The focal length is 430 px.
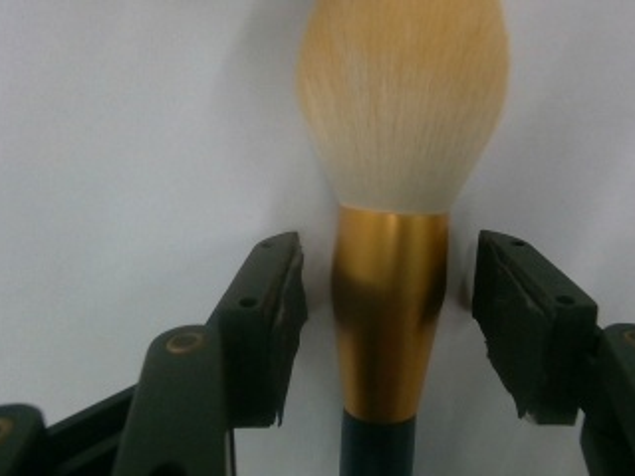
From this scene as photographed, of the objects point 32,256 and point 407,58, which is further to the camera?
point 32,256

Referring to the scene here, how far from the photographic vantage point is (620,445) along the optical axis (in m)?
0.055

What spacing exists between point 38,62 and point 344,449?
111 mm

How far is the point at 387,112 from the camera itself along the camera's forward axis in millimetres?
63

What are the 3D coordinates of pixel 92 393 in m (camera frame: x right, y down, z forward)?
(-0.056, 0.039, 0.111)

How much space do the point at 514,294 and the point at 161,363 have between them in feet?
0.190

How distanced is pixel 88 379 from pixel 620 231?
0.140 metres

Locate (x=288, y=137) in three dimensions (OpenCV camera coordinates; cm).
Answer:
(-0.7, -2.4, 10.5)

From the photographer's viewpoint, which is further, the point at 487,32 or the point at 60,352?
the point at 60,352

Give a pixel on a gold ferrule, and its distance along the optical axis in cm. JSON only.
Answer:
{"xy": [389, 298], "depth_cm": 7.3}

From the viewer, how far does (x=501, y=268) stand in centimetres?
7.9

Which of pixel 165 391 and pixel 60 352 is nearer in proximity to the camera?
pixel 165 391

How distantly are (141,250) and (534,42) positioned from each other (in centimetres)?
10.9

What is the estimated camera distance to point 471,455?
0.111 metres

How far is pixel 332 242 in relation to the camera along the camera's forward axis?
10.7 cm

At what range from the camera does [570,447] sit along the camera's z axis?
10.9 cm

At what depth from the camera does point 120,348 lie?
110 mm

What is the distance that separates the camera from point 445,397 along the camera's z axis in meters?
0.110
